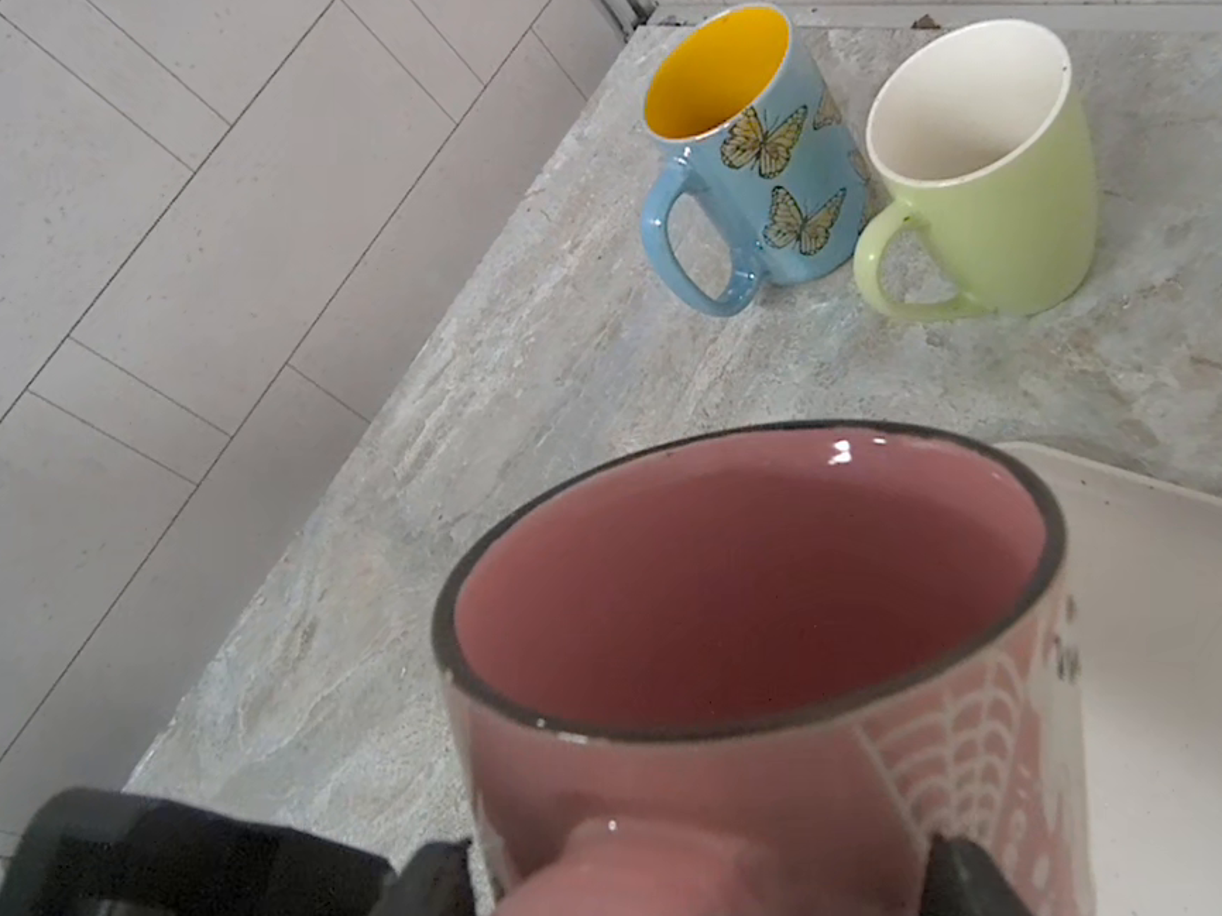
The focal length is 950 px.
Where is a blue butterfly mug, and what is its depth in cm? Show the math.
Pixel: (748, 127)
Edge pixels: (648, 198), (840, 115)
Apparent span = sqrt((840 - 648)**2 + (198 - 115)**2) = 209 px
Actual span ~ 10.2 cm
Depth = focal length * actual span / apparent span = 950 * 10.2 / 209 = 46.4 cm
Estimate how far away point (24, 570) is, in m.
0.603
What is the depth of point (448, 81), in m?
0.724
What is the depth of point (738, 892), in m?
0.092
